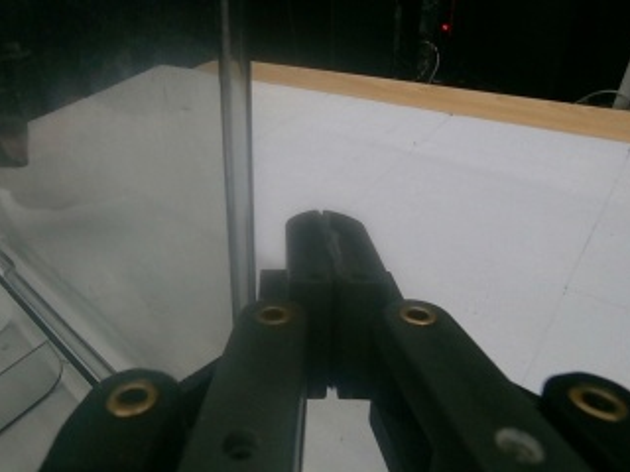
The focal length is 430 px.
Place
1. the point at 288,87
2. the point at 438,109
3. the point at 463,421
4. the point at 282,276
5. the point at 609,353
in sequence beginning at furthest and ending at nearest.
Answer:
the point at 288,87 > the point at 438,109 > the point at 609,353 > the point at 282,276 > the point at 463,421

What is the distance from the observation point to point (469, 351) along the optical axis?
6.5 cm

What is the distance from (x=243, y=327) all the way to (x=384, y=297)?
28mm

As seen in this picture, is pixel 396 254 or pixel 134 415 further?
pixel 396 254

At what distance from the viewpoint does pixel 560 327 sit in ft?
0.60

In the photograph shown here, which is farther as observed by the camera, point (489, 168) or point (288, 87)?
point (288, 87)

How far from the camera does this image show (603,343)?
17.7 centimetres

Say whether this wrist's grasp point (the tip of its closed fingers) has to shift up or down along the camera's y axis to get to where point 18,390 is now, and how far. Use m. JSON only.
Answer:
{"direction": "down", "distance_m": 0.061}

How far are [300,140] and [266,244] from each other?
12.8 cm

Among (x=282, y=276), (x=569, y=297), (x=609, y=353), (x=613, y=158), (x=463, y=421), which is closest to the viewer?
(x=463, y=421)

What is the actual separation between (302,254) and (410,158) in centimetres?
23.0

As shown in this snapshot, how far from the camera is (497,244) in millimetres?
226

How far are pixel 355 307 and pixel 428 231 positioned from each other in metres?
0.17

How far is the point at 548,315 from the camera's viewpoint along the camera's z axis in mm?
189

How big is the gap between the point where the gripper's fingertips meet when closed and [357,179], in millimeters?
184

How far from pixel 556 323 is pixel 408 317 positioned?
0.470 ft

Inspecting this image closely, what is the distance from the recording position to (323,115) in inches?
14.74

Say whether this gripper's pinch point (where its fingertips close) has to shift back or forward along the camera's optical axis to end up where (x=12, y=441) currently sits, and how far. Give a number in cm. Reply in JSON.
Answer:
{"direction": "forward", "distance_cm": 4.9}

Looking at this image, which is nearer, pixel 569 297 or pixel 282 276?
pixel 282 276

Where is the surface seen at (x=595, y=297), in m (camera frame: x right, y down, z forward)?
(0.122, 0.027, 0.195)

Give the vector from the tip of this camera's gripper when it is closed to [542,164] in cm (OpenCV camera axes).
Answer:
(14.2, -5.4, 16.7)

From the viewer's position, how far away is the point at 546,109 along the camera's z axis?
375mm

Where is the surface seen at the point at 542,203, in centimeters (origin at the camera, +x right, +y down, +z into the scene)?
(12.8, -1.8, 24.9)

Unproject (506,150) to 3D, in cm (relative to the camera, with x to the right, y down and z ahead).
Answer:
(12.9, -5.8, 29.8)

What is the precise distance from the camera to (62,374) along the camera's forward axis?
0.18 metres

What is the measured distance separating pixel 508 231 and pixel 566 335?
0.225 ft

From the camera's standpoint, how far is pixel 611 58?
52.37 inches
